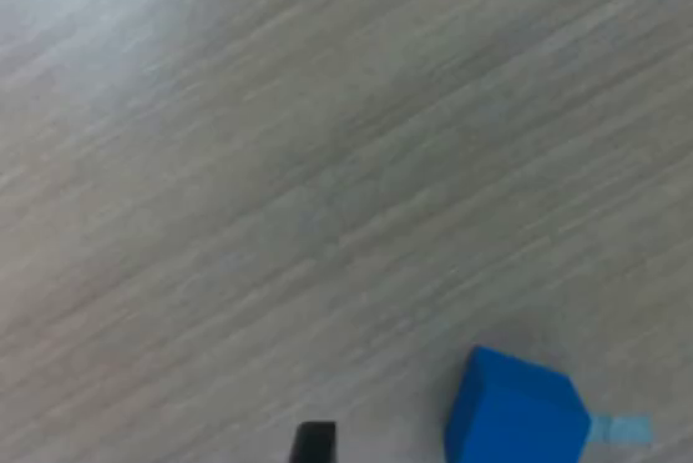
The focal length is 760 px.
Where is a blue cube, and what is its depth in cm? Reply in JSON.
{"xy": [519, 416], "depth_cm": 17.0}
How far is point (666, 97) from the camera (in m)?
0.18
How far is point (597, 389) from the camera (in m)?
0.19
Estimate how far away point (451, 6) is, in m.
0.18
